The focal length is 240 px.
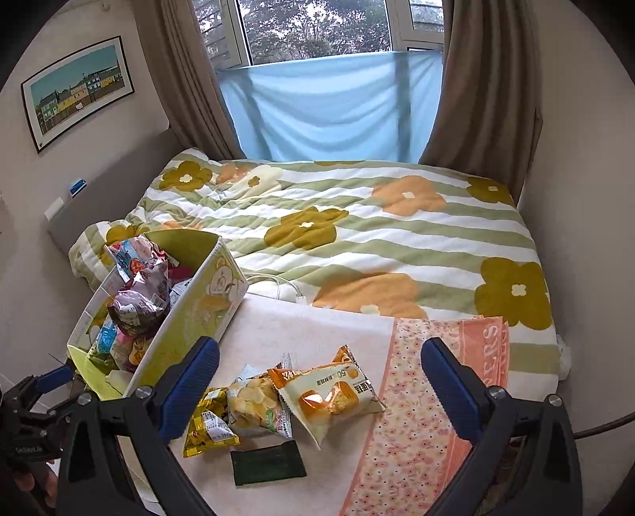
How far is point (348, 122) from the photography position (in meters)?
1.215

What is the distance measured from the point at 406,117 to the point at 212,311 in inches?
53.20

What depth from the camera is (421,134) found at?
113.4cm

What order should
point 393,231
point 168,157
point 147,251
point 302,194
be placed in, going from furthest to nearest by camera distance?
point 168,157, point 302,194, point 393,231, point 147,251

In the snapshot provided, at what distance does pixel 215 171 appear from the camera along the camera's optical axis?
1.229 meters

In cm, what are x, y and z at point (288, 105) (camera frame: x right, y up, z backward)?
(-17.9, 100.9, -123.1)

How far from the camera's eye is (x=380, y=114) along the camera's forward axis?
1.130 meters

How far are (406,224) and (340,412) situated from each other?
68.1 cm

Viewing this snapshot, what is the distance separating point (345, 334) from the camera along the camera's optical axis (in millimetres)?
361

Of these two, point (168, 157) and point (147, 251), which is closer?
point (147, 251)

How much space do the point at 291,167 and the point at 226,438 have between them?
1.146m

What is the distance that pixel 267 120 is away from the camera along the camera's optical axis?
1328 millimetres

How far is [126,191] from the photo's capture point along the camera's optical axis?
103.1cm

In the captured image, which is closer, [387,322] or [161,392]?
[161,392]

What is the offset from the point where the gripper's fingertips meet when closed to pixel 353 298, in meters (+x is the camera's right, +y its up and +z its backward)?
(0.090, -0.033, -0.493)

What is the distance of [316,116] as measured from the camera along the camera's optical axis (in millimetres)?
1243

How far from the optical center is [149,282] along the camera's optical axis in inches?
11.58

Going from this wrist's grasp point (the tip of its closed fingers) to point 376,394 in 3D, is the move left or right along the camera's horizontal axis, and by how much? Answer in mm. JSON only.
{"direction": "right", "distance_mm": 78}

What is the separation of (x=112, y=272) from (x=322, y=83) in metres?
1.372

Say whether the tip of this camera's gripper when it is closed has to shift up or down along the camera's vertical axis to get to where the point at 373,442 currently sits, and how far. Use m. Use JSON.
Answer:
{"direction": "down", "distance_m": 0.182}

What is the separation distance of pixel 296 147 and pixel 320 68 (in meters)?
0.549

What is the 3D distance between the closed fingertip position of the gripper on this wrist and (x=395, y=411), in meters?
0.229

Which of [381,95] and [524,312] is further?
[381,95]

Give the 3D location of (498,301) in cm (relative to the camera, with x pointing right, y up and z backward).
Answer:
(47.8, -8.1, -51.2)

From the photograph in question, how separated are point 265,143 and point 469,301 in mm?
1504

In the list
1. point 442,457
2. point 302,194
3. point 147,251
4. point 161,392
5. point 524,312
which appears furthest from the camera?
point 302,194

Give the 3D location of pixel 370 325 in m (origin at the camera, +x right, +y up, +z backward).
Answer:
(0.082, -0.084, -0.368)
